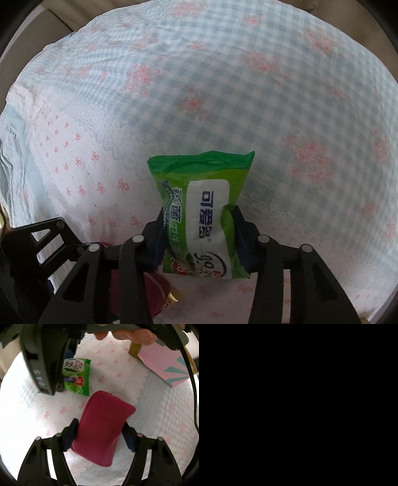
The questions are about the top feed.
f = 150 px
which is nearer, the green plastic wet-wipe pack at [201, 220] or the spot at pixel [128, 120] Answer: the green plastic wet-wipe pack at [201, 220]
Give me the range from the camera to the spot at pixel [330, 147]. Give it in mm. No need to be exact. Answer: 138 millimetres
Okay, the spot at pixel [300, 73] versus the spot at pixel [186, 178]: which one's closer to the camera? Answer: the spot at pixel [186, 178]
